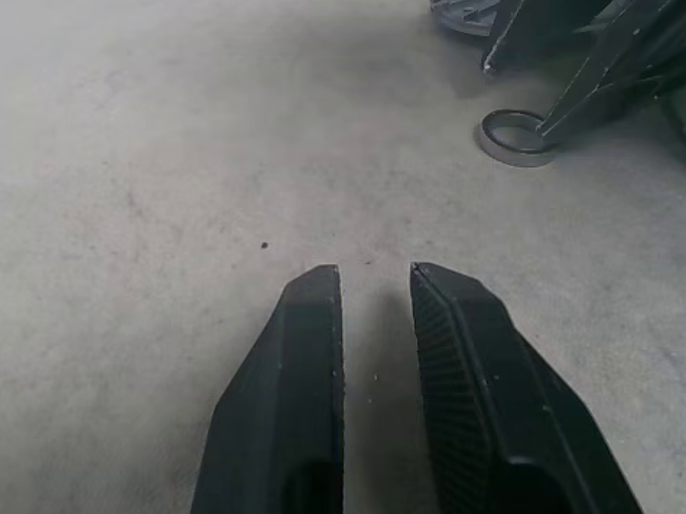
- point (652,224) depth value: 0.13 m
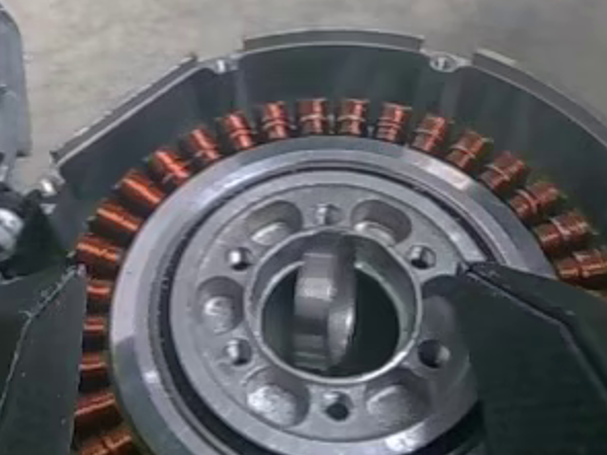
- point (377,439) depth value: 0.10 m
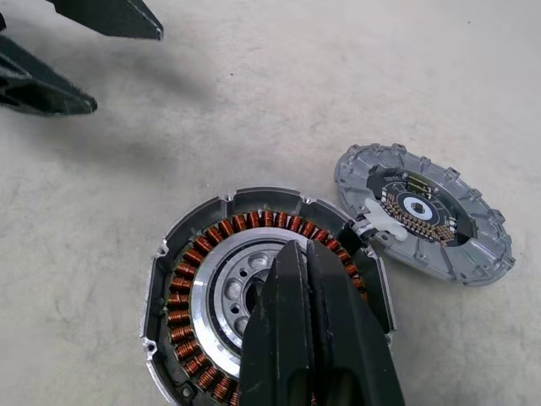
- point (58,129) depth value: 0.18 m
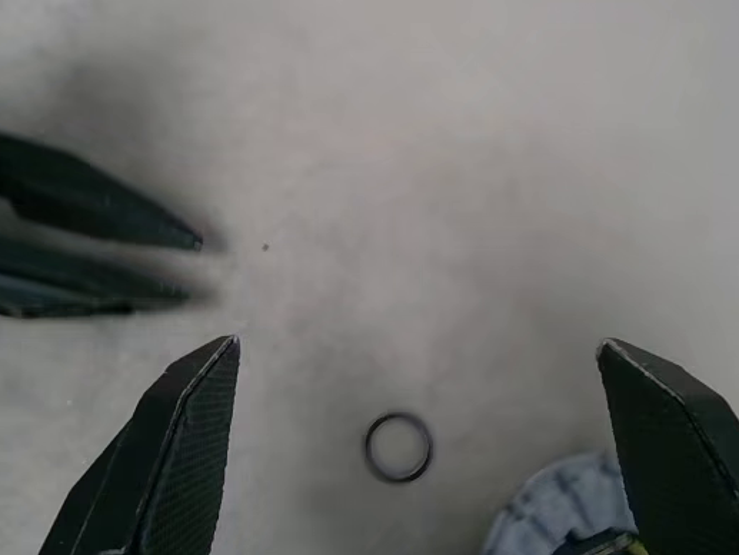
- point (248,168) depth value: 0.19 m
